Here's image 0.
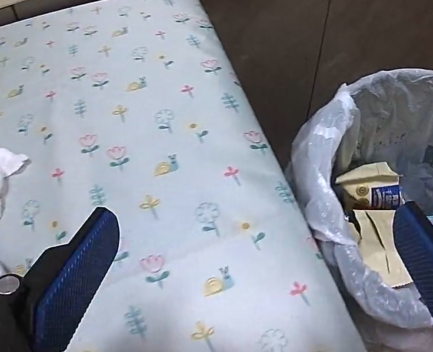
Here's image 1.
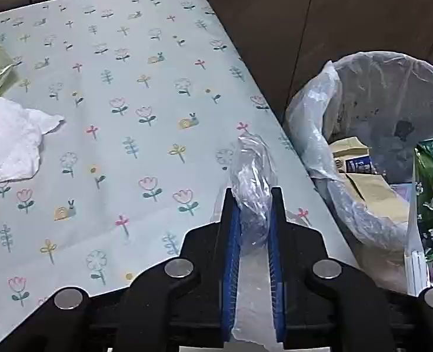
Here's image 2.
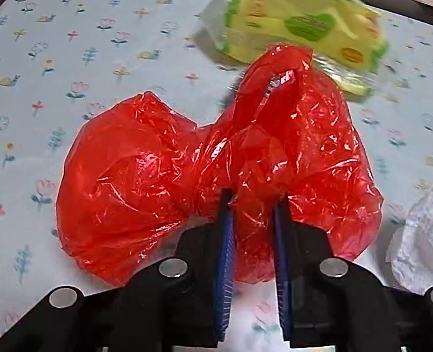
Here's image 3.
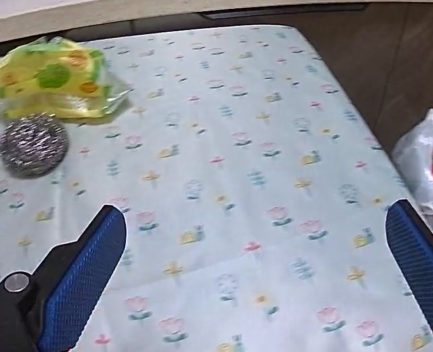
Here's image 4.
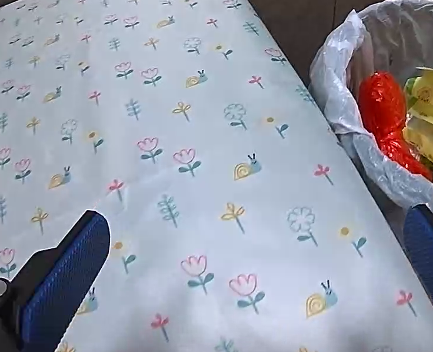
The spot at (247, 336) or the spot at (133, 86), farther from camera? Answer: Measured from the camera, the farther of the spot at (247, 336) and the spot at (133, 86) is the spot at (133, 86).
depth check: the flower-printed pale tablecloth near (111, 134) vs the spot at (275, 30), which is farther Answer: Checking the flower-printed pale tablecloth near (111, 134) against the spot at (275, 30), the farther from the camera turns out to be the spot at (275, 30).
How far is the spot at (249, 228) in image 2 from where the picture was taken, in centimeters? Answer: Measured from the camera, the spot at (249, 228) in image 2 is 12.1 cm away.
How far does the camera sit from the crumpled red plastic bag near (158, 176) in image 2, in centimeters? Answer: The crumpled red plastic bag near (158, 176) in image 2 lies at roughly 12.9 cm from the camera.
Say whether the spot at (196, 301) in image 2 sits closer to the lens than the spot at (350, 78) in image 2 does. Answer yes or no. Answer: yes
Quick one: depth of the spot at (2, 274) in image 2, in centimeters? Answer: Along the camera's viewing axis, the spot at (2, 274) in image 2 is 19.8 cm out.
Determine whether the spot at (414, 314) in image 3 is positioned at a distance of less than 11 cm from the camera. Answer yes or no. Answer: no
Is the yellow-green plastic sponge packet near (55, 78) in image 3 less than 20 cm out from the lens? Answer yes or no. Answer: no
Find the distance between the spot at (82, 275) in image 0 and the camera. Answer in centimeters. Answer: The spot at (82, 275) in image 0 has a depth from the camera of 9.6 cm.
